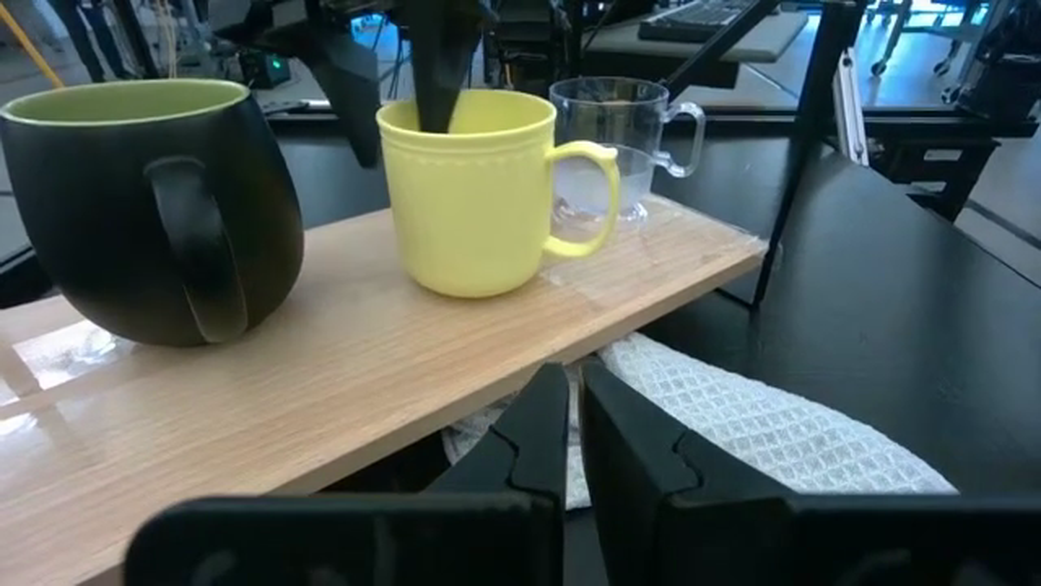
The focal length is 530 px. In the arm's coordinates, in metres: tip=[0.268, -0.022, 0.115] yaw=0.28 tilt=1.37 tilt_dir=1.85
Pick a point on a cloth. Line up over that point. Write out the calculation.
Cloth: at (765, 427)
Going straight down, the gripper lands: below the picture
Gap right in the picture ~ 0.098 m
Gap up in the picture ~ 0.087 m
Picture right, in the arm's axes = (cos(yaw), sin(yaw)) = (cos(0.28), sin(0.28)) = (0.961, 0.276)
Picture up, in the arm's axes = (-sin(yaw), cos(yaw)) = (-0.276, 0.961)
Move = gap right * picture right + gap up * picture up = 0.098 * (0.961, 0.276) + 0.087 * (-0.276, 0.961) = (0.070, 0.111) m
Goal = tip + move = (0.268, -0.022) + (0.070, 0.111) = (0.338, 0.089) m
Distance to move = sqrt(0.070**2 + 0.111**2) = 0.131 m
Lined up to begin with (within 0.02 m)? 0.131 >= 0.02, so no
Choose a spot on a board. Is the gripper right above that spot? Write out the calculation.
Board: at (391, 380)
Going straight down, the gripper lands: below the picture
Gap right in the picture ~ -0.069 m
Gap up in the picture ~ 0.097 m
Picture right, in the arm's axes = (cos(yaw), sin(yaw)) = (cos(0.28), sin(0.28)) = (0.961, 0.276)
Picture up, in the arm's axes = (-sin(yaw), cos(yaw)) = (-0.276, 0.961)
Move = gap right * picture right + gap up * picture up = -0.069 * (0.961, 0.276) + 0.097 * (-0.276, 0.961) = (-0.093, 0.074) m
Goal = tip + move = (0.268, -0.022) + (-0.093, 0.074) = (0.175, 0.052) m
Distance to move = sqrt((-0.093)**2 + 0.074**2) = 0.119 m
Lined up (within 0.02 m)? 0.119 >= 0.02, so no
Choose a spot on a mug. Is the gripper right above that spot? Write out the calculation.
Mug: at (150, 212)
Going straight down, the gripper lands: below the picture
Gap right in the picture ~ -0.151 m
Gap up in the picture ~ 0.101 m
Picture right, in the arm's axes = (cos(yaw), sin(yaw)) = (cos(0.28), sin(0.28)) = (0.961, 0.276)
Picture up, in the arm's axes = (-sin(yaw), cos(yaw)) = (-0.276, 0.961)
Move = gap right * picture right + gap up * picture up = -0.151 * (0.961, 0.276) + 0.101 * (-0.276, 0.961) = (-0.173, 0.055) m
Goal = tip + move = (0.268, -0.022) + (-0.173, 0.055) = (0.095, 0.033) m
Distance to move = sqrt((-0.173)**2 + 0.055**2) = 0.182 m
Lined up (within 0.02 m)? 0.182 >= 0.02, so no
